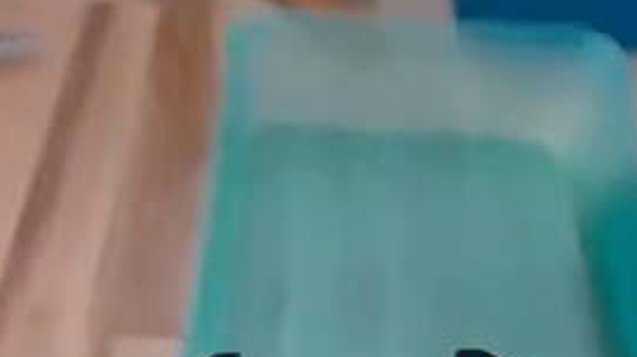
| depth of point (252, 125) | 41 cm |
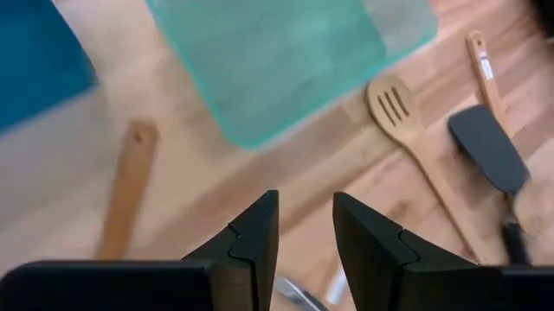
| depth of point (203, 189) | 29 cm |
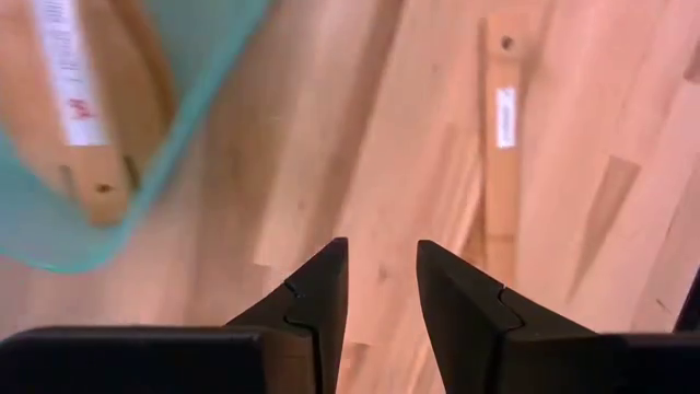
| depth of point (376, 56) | 20 cm |
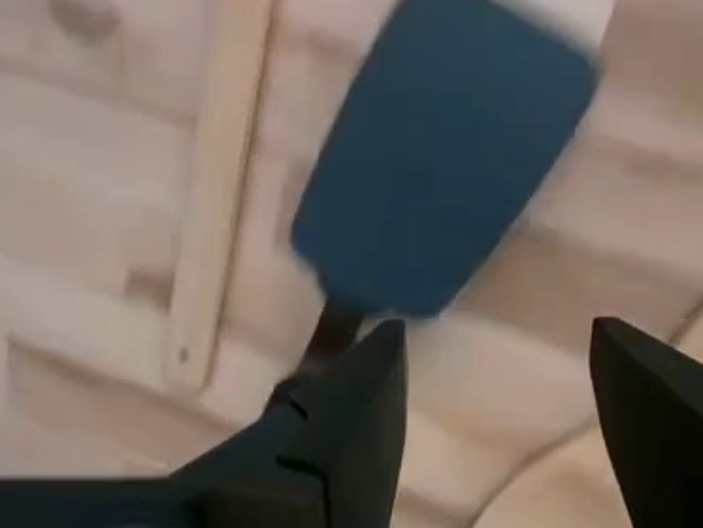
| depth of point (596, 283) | 22 cm |
